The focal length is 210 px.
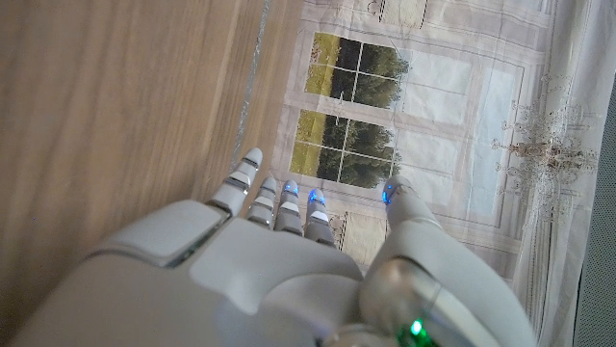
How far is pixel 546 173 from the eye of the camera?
0.551 meters

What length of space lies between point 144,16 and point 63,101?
0.058 meters

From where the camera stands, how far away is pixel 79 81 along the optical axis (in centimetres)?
8.8

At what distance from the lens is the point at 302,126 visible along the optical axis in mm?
543

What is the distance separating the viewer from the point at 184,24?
14.0 centimetres

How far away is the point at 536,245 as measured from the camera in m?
0.548

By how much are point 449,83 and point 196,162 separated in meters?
0.621

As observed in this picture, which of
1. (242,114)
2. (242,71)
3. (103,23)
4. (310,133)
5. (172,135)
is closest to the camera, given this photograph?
(103,23)

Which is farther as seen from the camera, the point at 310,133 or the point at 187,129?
the point at 310,133

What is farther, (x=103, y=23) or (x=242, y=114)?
(x=242, y=114)

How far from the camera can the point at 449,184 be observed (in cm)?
54.8

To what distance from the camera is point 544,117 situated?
21.49 inches

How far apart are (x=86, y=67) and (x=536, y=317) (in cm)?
87.9

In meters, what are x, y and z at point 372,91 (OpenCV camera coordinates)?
(0.156, -0.213, 0.548)

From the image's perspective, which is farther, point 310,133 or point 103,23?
point 310,133

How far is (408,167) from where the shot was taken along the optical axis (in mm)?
546

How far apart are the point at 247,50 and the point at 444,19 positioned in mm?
567

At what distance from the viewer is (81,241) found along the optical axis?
3.99 inches

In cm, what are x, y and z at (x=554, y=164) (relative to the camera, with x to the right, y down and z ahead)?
(63.6, -4.1, 56.0)

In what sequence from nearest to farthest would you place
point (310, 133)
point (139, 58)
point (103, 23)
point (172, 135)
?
point (103, 23) → point (139, 58) → point (172, 135) → point (310, 133)

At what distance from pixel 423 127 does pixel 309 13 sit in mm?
404

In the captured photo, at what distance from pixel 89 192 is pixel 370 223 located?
51.5cm

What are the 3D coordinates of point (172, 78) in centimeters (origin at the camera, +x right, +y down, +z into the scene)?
(-9.1, -6.2, 13.9)
